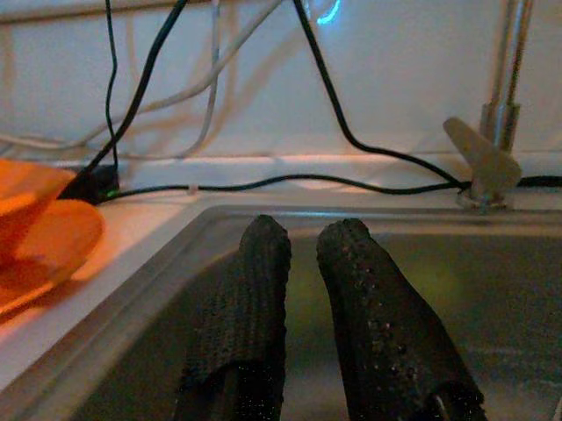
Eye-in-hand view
In this image, the depth of the surface at (270, 176) is roughly 16 inches.
A string stretched from the surface at (414, 187) to the surface at (281, 137) would measure 6 inches.
The z-distance from the camera to the surface at (414, 187) is 14 inches.
